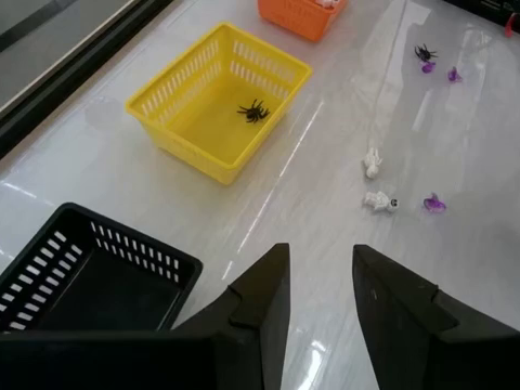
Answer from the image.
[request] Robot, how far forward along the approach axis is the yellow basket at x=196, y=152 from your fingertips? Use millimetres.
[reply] Looks like 191 millimetres.
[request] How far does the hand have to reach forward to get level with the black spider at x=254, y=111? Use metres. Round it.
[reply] 0.30 metres ahead.
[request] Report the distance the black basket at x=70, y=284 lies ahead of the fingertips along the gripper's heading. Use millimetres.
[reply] Estimated 135 millimetres.
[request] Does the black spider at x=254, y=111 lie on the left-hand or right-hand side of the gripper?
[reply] Pretty sure it's left.
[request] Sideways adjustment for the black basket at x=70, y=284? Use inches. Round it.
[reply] Just about 7 inches to the left.
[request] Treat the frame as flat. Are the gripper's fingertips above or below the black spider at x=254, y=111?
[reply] In the frame, the gripper's fingertips are below the black spider at x=254, y=111.
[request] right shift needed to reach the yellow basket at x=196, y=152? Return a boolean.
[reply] false
